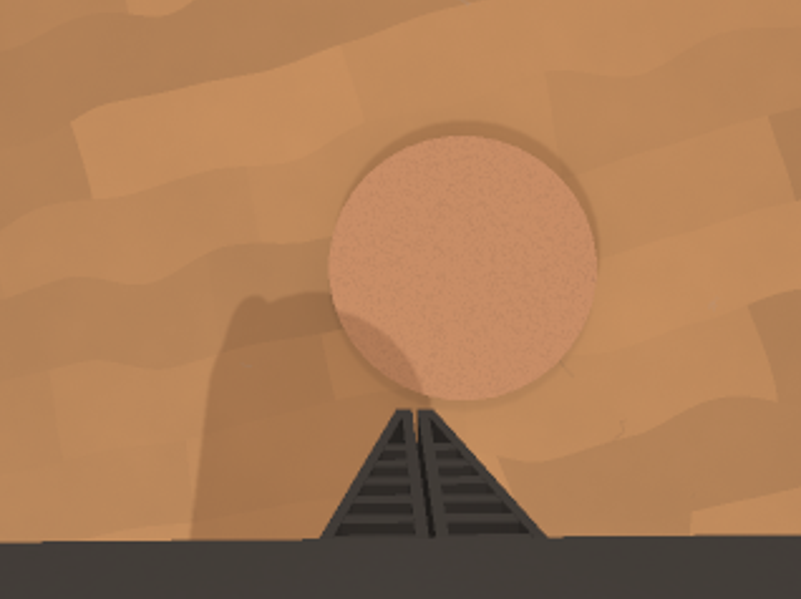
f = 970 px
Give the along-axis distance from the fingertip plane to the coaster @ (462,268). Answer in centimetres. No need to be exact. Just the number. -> 20
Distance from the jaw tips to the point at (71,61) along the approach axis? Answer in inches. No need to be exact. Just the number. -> 9
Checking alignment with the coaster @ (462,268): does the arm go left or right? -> right
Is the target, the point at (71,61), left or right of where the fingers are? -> left
